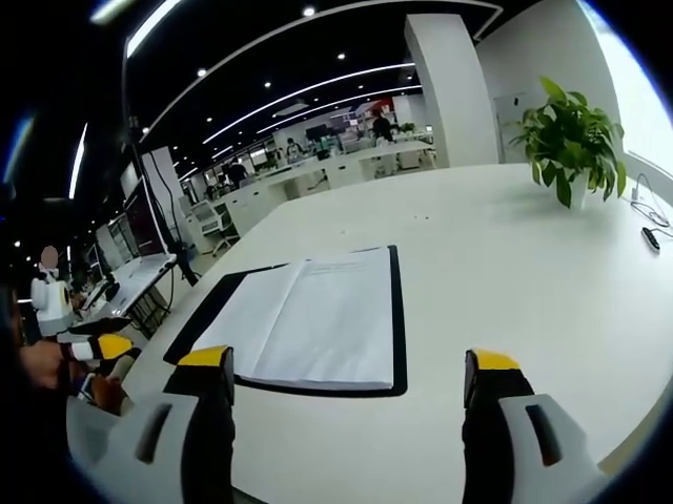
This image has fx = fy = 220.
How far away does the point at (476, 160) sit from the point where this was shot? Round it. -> About 7 feet.
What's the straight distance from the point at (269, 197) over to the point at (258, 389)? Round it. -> About 8 feet.
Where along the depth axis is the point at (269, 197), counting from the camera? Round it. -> About 8 feet.
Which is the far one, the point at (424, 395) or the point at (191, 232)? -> The point at (191, 232).
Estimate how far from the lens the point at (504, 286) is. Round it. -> About 1 foot.
